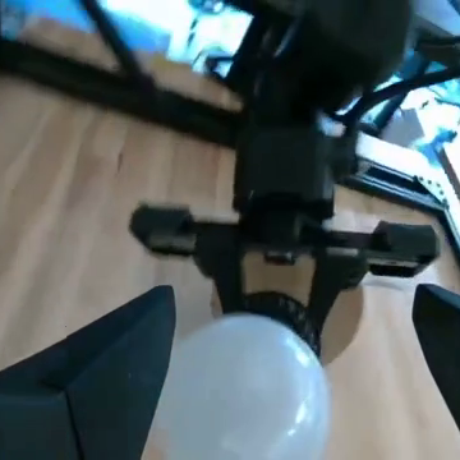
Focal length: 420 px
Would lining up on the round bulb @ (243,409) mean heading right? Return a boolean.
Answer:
false
